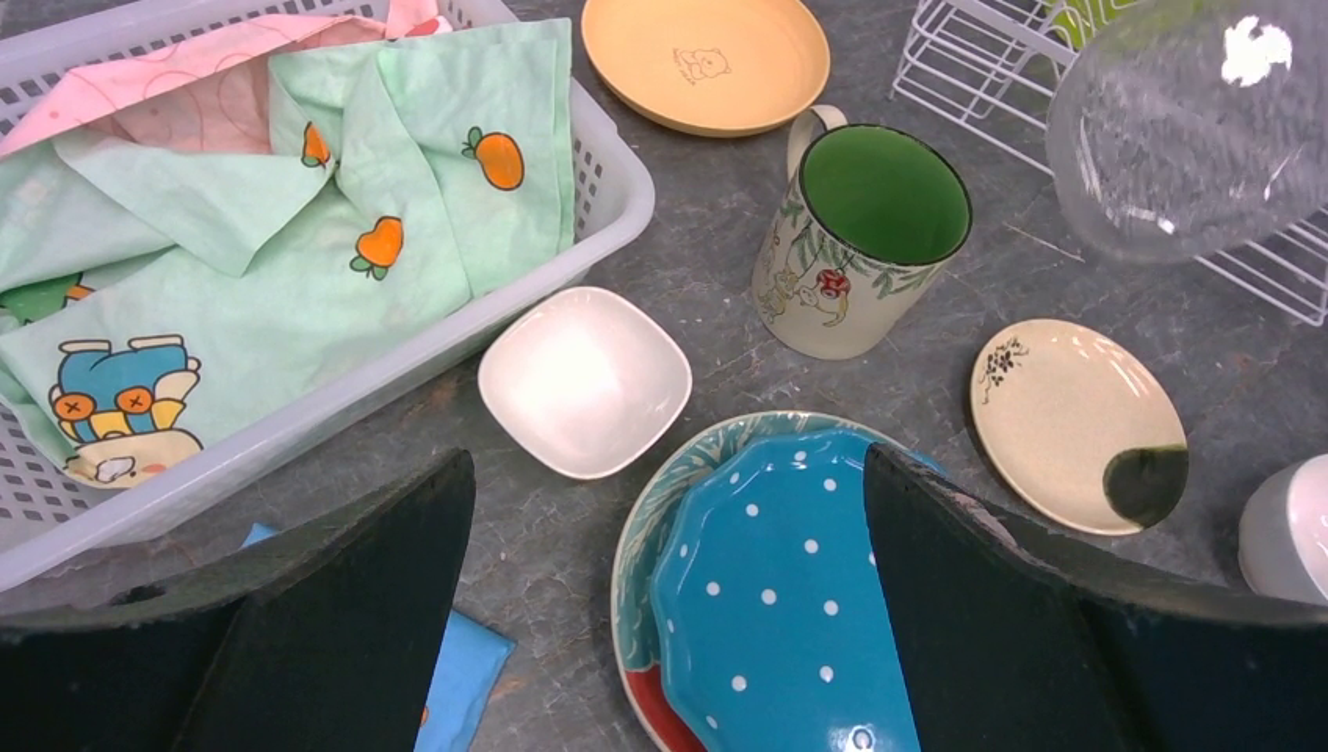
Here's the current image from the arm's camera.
Write the position of the mug relative to the camera as x, y, z, in cm, using the axes x right, y down, z forward.
Answer:
(12.9, -10.3, 43.8)
